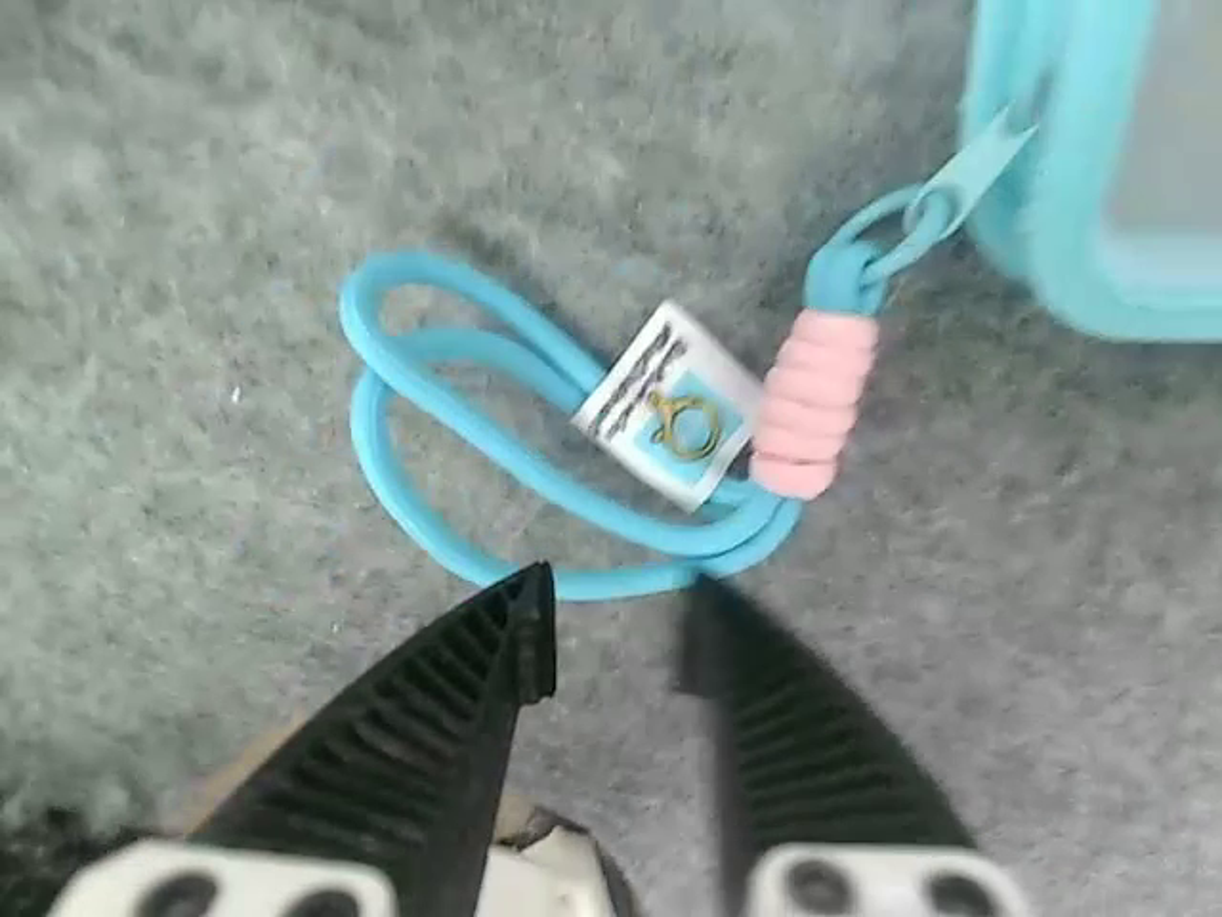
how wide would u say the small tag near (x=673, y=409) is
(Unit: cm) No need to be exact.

3 centimeters

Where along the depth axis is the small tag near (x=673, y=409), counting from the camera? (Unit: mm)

160 millimeters

